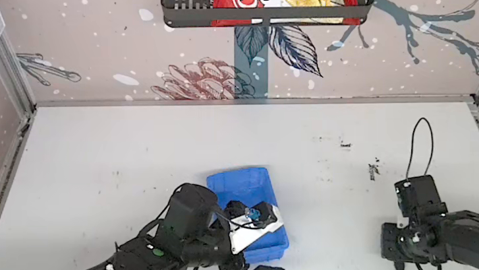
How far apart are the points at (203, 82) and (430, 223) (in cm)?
70.6
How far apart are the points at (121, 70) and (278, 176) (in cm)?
47.3
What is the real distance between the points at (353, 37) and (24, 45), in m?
0.786
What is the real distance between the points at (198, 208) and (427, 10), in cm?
75.3
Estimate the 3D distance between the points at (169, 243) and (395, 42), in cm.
77.9
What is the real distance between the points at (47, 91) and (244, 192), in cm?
59.0
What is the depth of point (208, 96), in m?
1.268
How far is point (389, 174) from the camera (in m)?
1.091
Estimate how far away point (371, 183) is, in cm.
107.9
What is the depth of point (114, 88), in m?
1.240
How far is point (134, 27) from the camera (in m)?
1.110
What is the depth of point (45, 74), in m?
1.211
